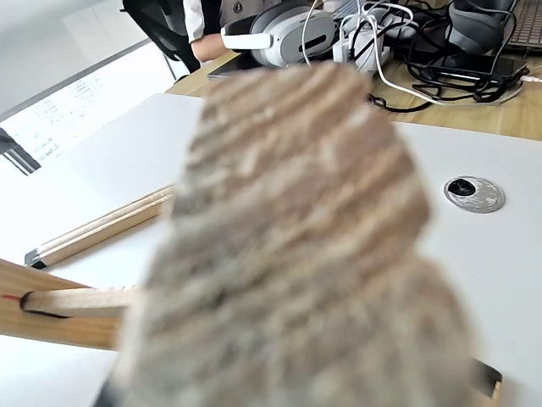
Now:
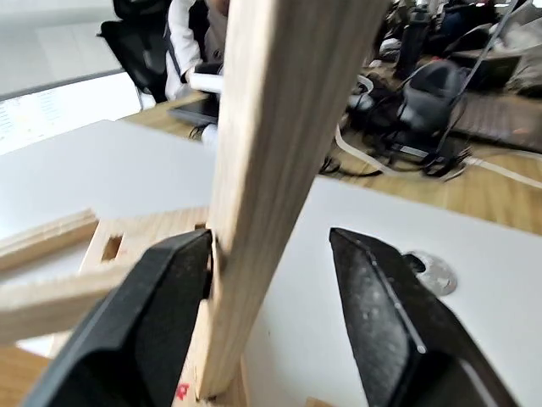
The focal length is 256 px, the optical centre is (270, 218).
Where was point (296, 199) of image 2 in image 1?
moved
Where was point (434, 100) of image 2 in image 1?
[483, 18]
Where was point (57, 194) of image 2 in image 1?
[140, 168]
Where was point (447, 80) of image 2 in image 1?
out of view
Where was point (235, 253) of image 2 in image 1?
moved
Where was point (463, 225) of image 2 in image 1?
[516, 147]
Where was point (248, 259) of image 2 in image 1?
moved
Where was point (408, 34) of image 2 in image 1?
out of view
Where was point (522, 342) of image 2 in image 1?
out of view
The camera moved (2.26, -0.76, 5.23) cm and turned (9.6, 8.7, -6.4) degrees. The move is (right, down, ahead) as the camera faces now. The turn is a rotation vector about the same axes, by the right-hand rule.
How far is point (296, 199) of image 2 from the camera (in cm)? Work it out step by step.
Match in image 1: it moved, so can't triangulate
Depth ~ 7.6 cm
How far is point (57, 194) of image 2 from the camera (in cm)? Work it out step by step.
Match in image 1: (140, 168)
Lens distortion: small
Corrected for the turn = (140, 168) rotated by (-9.6, -8.7, 6.4) degrees = (95, 192)
Shift in x = 95 - 57 = 38 px
Pixels from centre = 95 - 270 = -175 px
Depth = (focal length * move right - pixels from centre * move ahead) / shift = (256 * 2.26 - (-175) * 5.23) / 38 = (578.56 - (-915.25)) / 38 = 1493.81 / 38 = 39.3 cm
